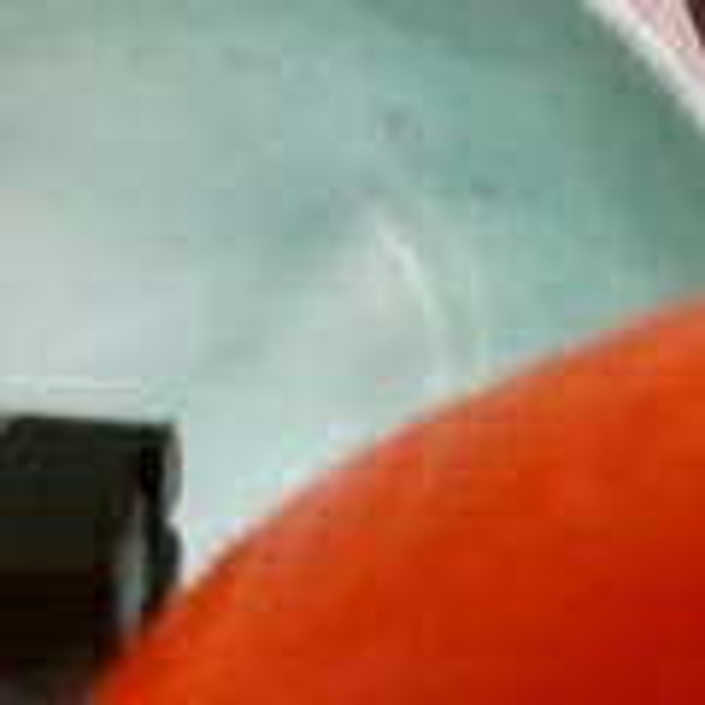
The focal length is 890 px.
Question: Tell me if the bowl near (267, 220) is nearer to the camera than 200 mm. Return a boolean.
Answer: true

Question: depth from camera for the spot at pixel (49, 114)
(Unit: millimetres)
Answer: Around 114 mm.

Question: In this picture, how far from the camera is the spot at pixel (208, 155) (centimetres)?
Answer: 11.7 cm from the camera.

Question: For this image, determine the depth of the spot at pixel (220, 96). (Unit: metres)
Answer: About 0.113 m.

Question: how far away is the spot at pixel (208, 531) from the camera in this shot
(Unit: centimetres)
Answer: Depth: 14.3 cm.

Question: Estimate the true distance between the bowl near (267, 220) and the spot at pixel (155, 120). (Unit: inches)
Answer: Around 0.7 in, point to point.

